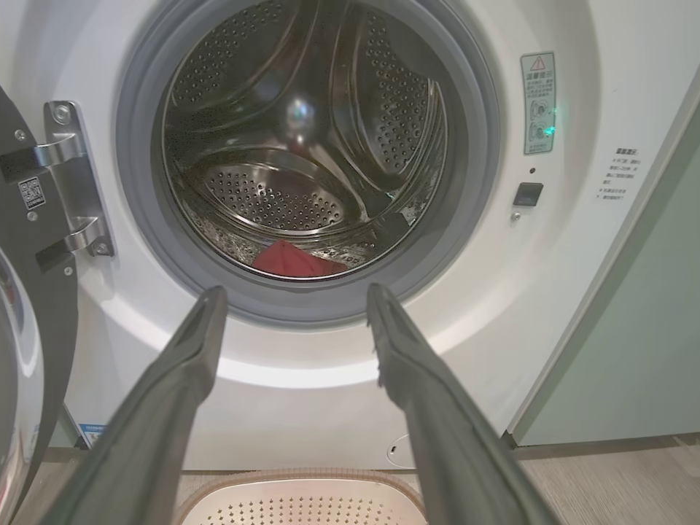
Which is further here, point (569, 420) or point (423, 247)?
point (569, 420)

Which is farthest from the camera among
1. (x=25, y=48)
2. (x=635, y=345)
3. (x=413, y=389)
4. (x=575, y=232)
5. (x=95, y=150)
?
(x=635, y=345)

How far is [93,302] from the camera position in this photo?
33.9 centimetres

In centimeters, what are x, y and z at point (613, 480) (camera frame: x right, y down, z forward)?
(44.9, 37.3, 65.4)

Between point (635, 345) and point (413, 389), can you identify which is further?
point (635, 345)

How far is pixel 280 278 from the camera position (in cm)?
43.1

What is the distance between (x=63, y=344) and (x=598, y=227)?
0.50 m

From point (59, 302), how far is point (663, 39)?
1.691 feet

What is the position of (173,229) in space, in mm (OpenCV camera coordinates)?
(-173, -32, 333)

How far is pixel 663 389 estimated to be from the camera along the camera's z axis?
1.817ft

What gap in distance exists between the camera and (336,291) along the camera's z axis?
42.2 cm

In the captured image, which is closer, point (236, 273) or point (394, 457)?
point (236, 273)

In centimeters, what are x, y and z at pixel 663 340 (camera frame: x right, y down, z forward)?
(39.3, 9.8, 48.7)

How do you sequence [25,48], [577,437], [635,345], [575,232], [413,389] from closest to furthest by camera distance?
[413,389]
[25,48]
[575,232]
[635,345]
[577,437]

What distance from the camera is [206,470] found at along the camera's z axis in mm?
535

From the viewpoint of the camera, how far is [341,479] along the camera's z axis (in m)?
0.45

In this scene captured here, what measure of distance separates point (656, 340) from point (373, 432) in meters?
0.38

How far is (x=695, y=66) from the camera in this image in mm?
290

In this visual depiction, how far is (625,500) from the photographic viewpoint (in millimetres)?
626

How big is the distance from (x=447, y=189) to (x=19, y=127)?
0.36m

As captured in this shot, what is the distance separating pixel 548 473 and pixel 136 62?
81.9cm

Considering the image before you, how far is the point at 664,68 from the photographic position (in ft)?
0.95

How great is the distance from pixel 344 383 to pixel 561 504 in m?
0.45
